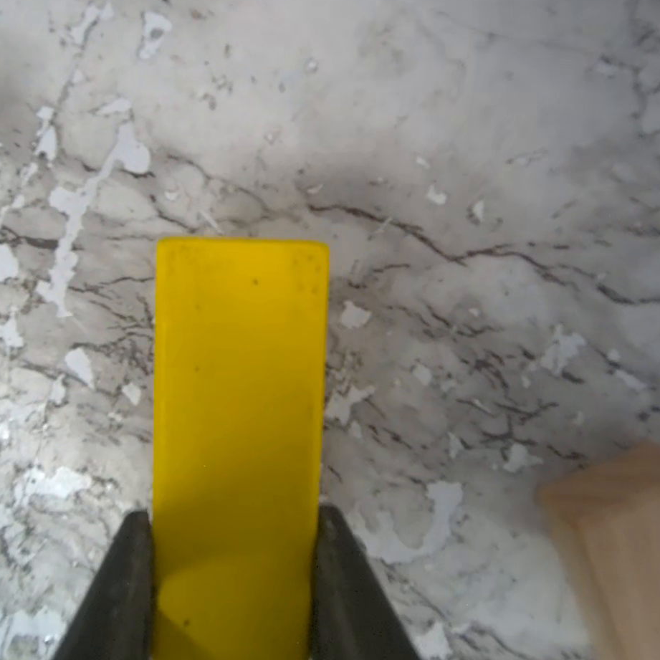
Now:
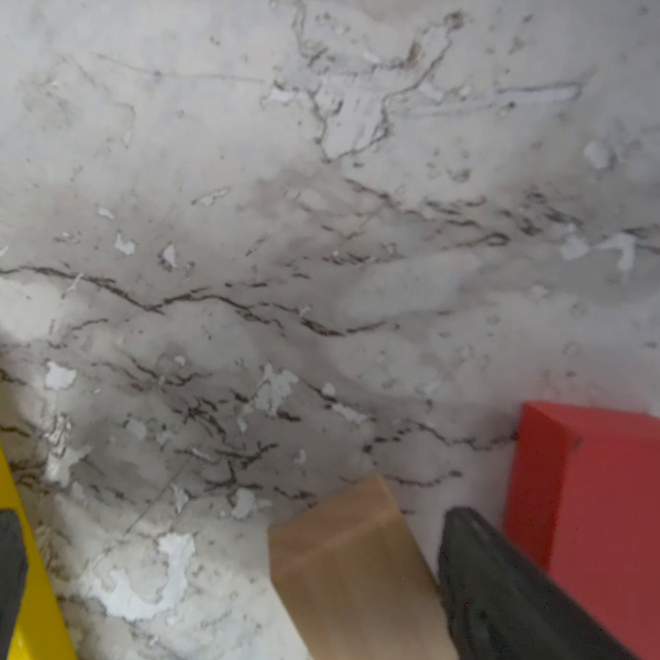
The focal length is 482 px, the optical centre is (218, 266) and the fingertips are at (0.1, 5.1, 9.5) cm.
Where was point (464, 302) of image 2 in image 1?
out of view
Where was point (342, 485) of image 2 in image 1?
[615, 449]
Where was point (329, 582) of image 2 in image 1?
[633, 537]
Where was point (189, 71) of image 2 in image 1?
[522, 36]
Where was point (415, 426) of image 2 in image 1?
out of view
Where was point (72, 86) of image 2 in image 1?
[408, 38]
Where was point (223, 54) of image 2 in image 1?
[556, 24]
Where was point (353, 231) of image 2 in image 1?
[658, 205]
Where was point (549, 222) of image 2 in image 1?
out of view
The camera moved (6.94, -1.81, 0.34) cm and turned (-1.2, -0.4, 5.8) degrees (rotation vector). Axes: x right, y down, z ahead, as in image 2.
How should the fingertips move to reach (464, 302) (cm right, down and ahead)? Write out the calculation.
Same point in image 1: out of view, so can't triangulate
Depth ~ 10.5 cm
Right of the camera = (x - centre x) * depth / focal length = (464 - 218) * 10.5 / 482 = 5.4 cm
Down from the camera = (y - centre y) * depth / focal length = (302 - 266) * 10.5 / 482 = 0.8 cm
From the fingertips = (right, down, depth) - fingertips = (5.4, 0.8, 10.5) - (0.1, 5.1, 9.5) = (5.3, -4.3, 1.0) cm
Between the fingers? no
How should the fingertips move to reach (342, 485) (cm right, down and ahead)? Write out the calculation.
Same point in image 1: (615, 449)
Lens distortion: small
With the camera's turn undone = (615, 449) rotated by (1.2, 0.4, -5.8) degrees = (634, 398)
Shift in x = 634 - 342 = 292 px
Pixels from centre = 634 - 218 = 416 px
Depth = (focal length * move right - pixels from centre * move ahead) / shift = (482 * 6.94 - 416 * 0.34) / 292 = (3345.08 - 141.44) / 292 = 3203.64 / 292 = 11.0 cm
Right of the camera ~ 2.8 cm
Down from the camera ~ 4.7 cm
From the fingertips = (right, down, depth) - fingertips = (2.8, 4.7, 11.0) - (0.1, 5.1, 9.5) = (2.7, -0.4, 1.5) cm
Between the fingers? no
